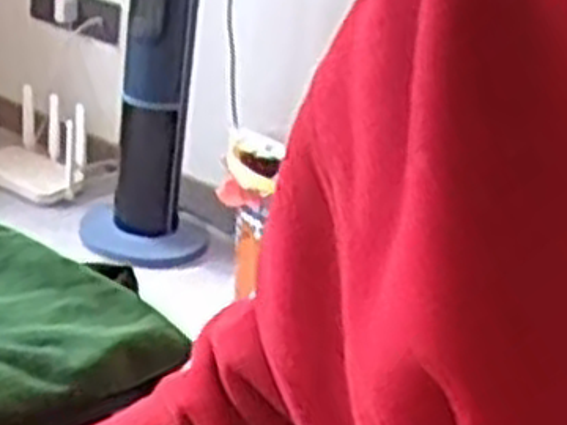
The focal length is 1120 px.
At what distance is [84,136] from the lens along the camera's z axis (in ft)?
6.97

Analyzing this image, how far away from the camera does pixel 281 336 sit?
33.2 cm

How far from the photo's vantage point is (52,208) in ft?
6.82

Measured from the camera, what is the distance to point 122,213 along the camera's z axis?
193.7 centimetres

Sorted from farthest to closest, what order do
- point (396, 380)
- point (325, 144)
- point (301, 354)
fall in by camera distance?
point (301, 354) > point (325, 144) > point (396, 380)

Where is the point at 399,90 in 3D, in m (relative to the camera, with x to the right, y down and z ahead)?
(0.027, -0.029, 0.267)

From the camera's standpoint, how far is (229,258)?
2.00 meters

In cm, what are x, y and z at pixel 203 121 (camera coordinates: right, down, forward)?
(-14.4, -16.4, 201.6)

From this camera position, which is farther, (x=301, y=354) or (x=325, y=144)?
(x=301, y=354)

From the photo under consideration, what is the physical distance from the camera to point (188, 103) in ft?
6.45

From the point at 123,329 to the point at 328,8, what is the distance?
69.88 inches

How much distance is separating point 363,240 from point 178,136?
1691 mm

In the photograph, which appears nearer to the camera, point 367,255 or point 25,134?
point 367,255

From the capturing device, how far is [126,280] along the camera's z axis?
1.871 feet

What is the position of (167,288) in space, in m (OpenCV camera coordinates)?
(-0.201, 0.132, 1.922)

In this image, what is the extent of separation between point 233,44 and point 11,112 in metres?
0.61

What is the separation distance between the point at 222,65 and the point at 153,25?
216 millimetres

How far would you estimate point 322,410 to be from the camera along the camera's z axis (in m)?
0.33

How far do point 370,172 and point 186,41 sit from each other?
167.3 cm

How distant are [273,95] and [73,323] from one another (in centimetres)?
165.4

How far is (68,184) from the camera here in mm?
2119

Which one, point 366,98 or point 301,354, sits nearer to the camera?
point 366,98

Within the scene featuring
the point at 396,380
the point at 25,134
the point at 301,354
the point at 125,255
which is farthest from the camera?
the point at 25,134
